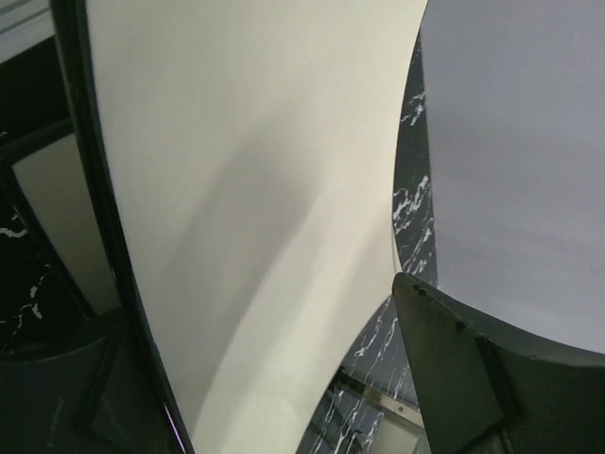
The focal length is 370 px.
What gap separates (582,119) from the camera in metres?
0.288

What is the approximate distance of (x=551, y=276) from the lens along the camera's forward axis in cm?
42.6

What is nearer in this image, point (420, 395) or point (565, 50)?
point (420, 395)

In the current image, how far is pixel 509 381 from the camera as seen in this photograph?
0.224 ft

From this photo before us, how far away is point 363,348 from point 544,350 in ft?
1.023

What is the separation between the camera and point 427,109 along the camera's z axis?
36.0 cm

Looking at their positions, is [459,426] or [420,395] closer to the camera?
[459,426]

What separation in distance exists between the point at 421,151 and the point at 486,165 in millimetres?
66

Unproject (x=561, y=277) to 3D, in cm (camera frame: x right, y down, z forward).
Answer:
(29.6, 5.4, 41.8)

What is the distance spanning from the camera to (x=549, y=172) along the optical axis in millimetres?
335

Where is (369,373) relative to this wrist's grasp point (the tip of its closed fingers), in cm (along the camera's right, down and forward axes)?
(7.2, 13.5, 24.8)

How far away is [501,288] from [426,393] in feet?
1.458

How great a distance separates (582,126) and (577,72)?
1.82 inches

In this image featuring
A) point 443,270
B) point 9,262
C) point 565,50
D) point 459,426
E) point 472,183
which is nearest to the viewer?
point 459,426

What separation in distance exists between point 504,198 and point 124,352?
0.397 m

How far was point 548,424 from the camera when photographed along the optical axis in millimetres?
61

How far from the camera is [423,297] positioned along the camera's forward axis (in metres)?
0.114

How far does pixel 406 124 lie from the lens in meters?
0.328

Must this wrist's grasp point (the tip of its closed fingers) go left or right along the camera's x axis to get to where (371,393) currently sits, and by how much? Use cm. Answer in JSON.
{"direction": "right", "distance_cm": 5.8}

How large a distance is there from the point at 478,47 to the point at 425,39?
0.145 feet

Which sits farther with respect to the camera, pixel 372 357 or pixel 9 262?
pixel 372 357

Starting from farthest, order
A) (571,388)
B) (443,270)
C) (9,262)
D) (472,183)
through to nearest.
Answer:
(443,270) → (472,183) → (9,262) → (571,388)

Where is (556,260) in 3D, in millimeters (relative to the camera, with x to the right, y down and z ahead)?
(280, 34, 405)

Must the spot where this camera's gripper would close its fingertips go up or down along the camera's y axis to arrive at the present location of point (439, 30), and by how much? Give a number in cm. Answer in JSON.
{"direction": "up", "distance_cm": 18.4}

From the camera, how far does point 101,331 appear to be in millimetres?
82

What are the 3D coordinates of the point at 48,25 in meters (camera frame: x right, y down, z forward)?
(-0.073, -0.059, 0.105)

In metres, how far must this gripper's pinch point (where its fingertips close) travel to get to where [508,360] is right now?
0.090
